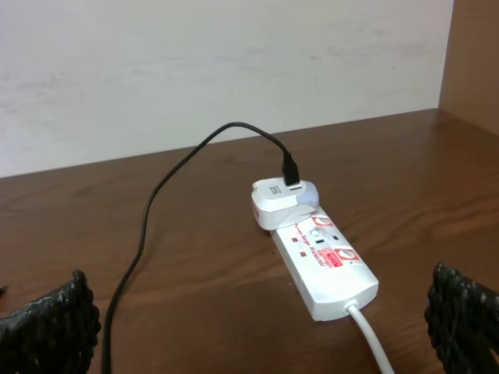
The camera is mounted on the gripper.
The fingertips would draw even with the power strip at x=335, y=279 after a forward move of 15.5 centimetres.
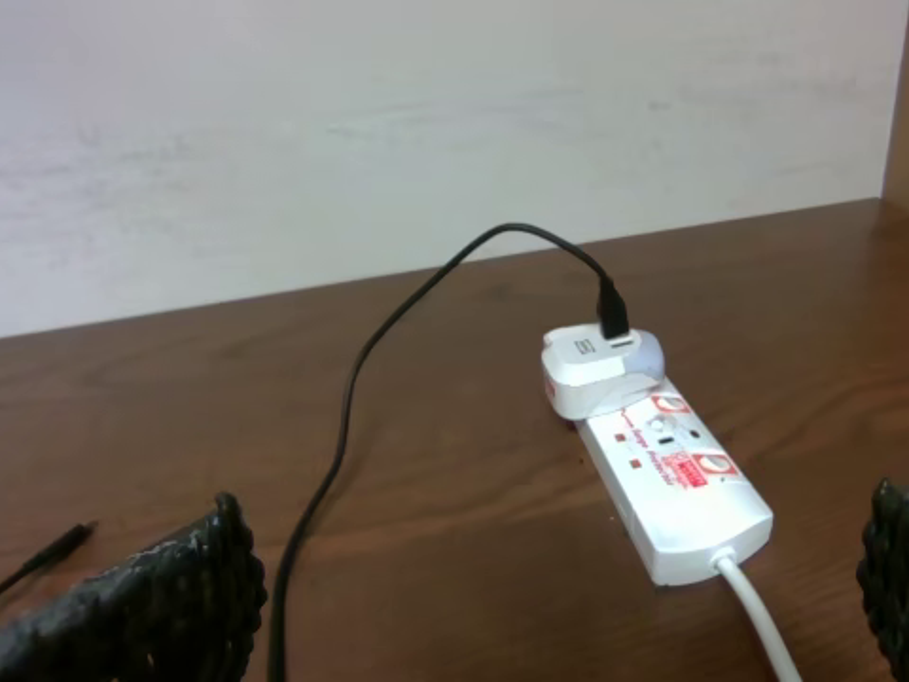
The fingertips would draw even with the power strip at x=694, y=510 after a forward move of 15.6 centimetres.
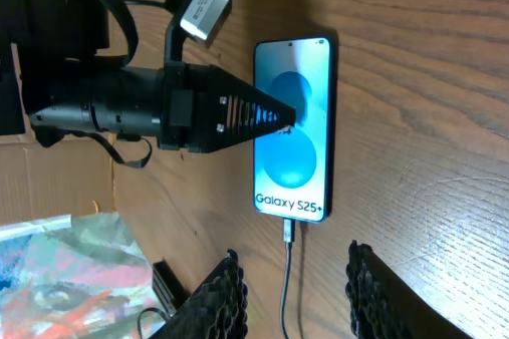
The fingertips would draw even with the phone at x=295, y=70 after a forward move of 21.5 centimetres.
